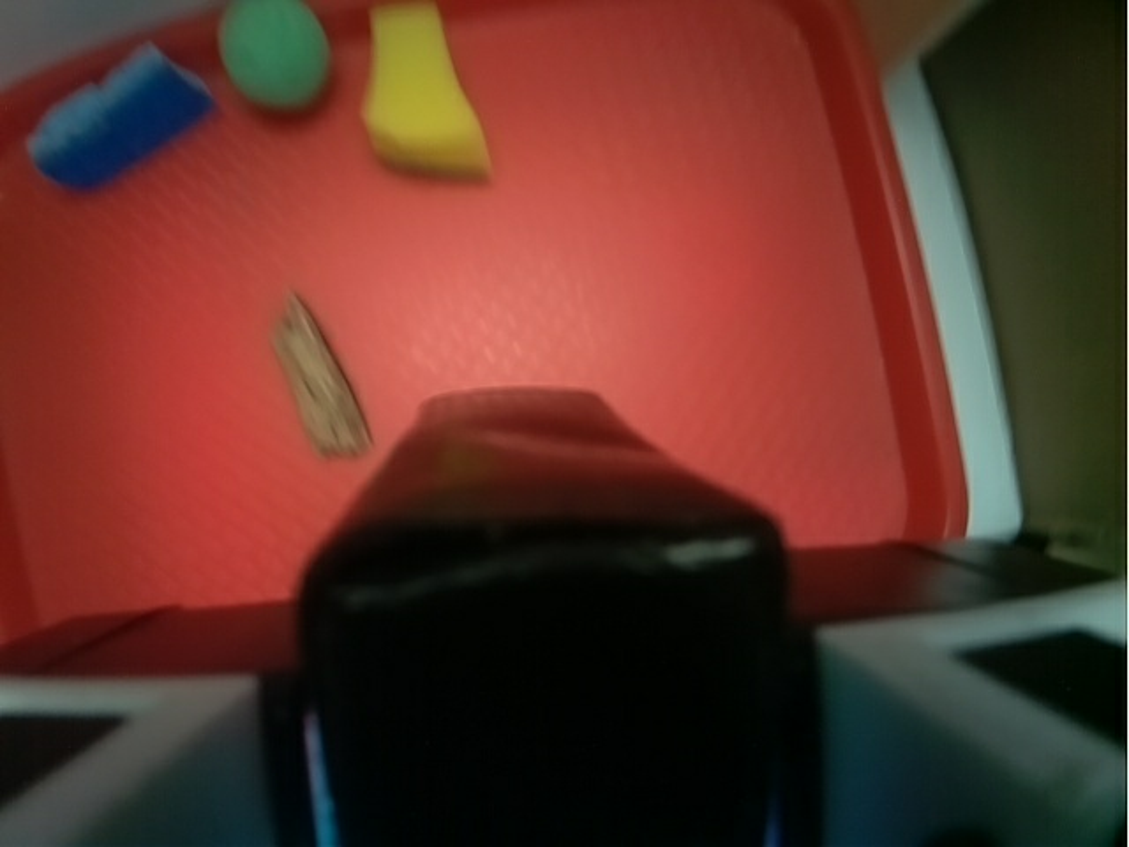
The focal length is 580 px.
In reality, the blue sponge at 115,122 is 3.2 cm wide.
